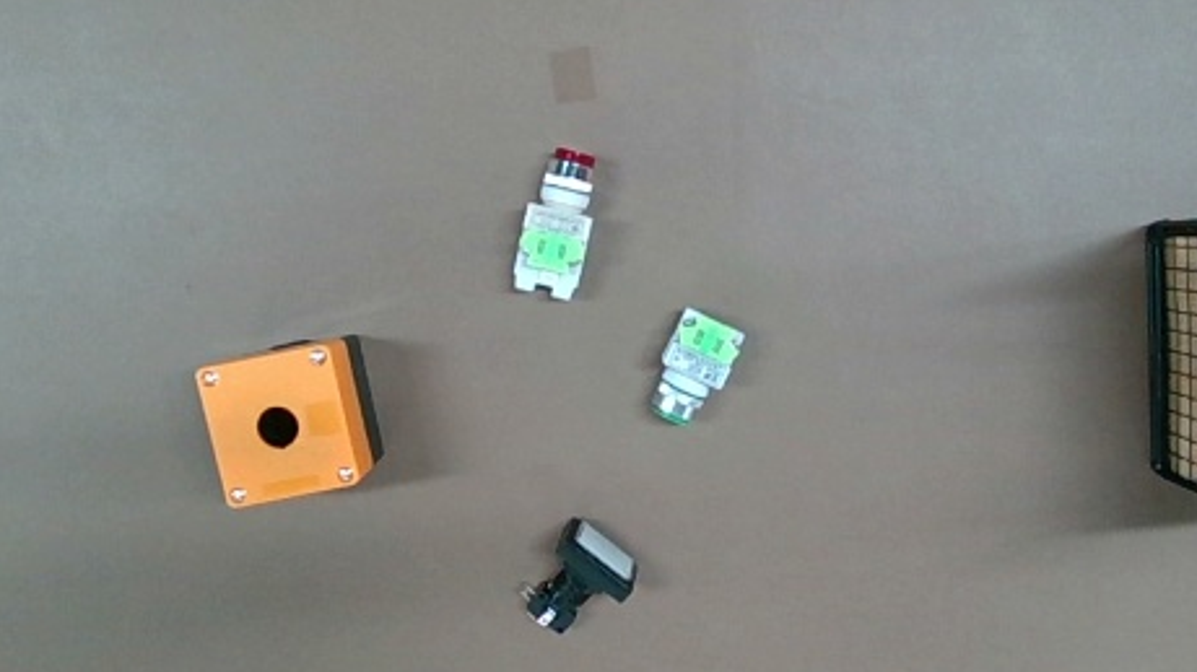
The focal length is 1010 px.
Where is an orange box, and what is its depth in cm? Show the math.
Pixel: (289, 408)
Edges: (212, 439), (371, 403)
Span in the image = √((371 − 212)² + (439 − 403)²) = 163 px
Real span ≈ 8.3 cm
Depth = focal length × real span / span in the image = 1010 × 8.3 / 163 = 51.4 cm
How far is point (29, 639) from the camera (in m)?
0.596
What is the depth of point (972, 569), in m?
0.628
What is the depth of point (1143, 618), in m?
0.638
